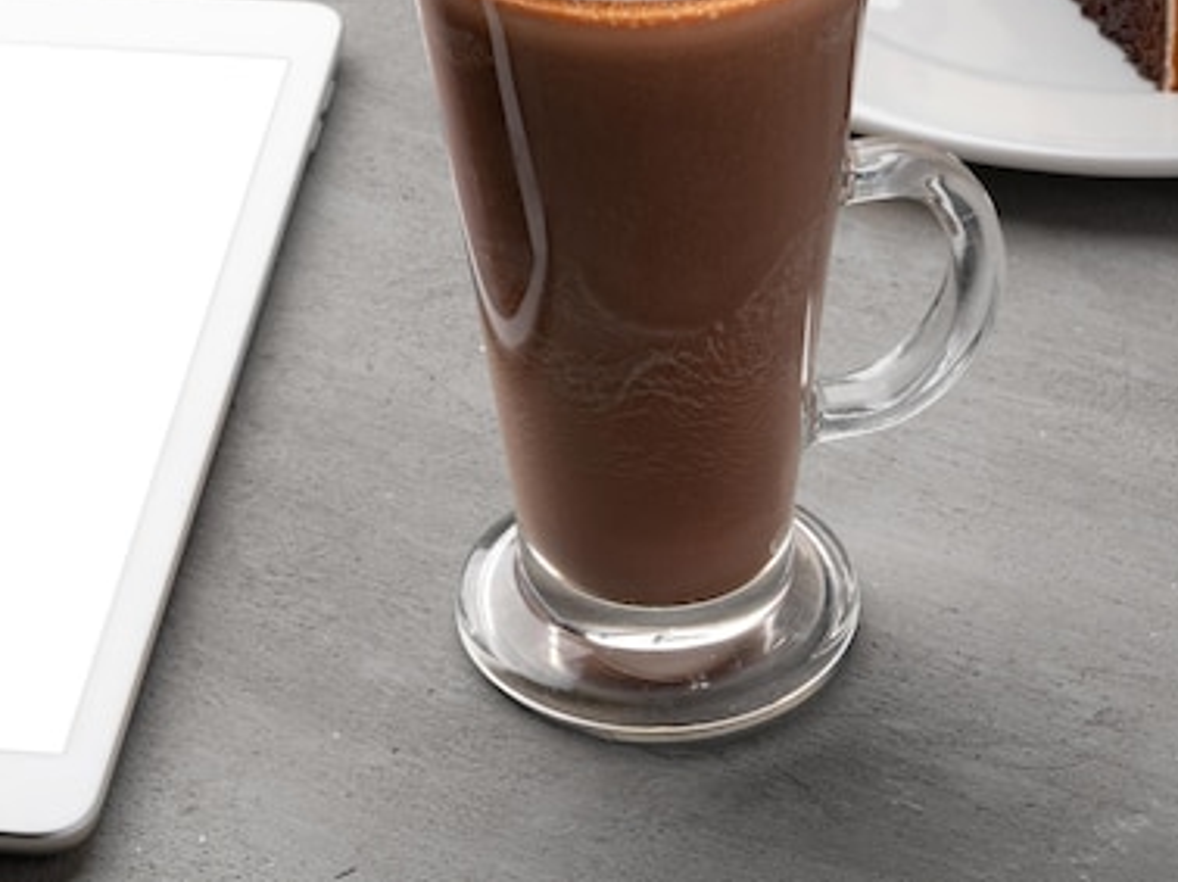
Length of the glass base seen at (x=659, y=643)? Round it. 6 centimeters
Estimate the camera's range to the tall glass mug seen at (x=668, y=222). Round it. 62 centimeters
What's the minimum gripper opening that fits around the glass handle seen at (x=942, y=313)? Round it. 3 centimeters
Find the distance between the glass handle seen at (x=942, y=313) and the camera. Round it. 67 centimeters
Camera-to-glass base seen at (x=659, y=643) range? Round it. 67 centimeters
